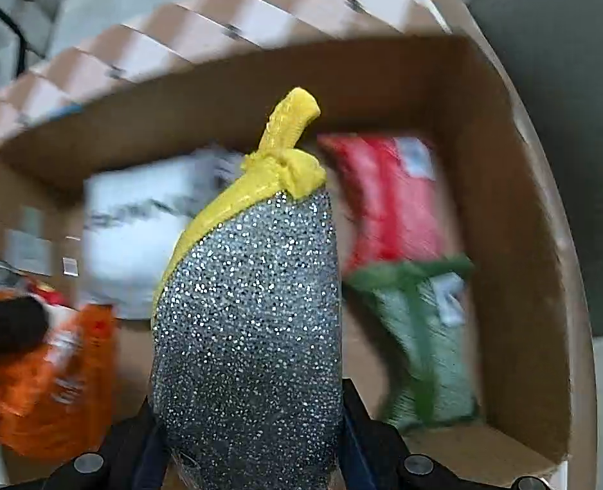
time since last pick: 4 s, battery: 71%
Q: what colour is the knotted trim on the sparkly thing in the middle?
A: bright yellow
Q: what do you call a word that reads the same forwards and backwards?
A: it's called a palindrome.
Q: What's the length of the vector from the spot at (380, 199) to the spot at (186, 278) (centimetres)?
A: About 20 cm, straight-line.
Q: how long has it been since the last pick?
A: 4 seconds
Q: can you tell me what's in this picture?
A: a gripper is holding a sparkly silver item with a knotted edge above an open box that has a few colourful packages in it.
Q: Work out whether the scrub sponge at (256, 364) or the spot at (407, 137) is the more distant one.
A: Probably the spot at (407, 137).
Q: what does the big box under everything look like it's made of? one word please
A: cardboard
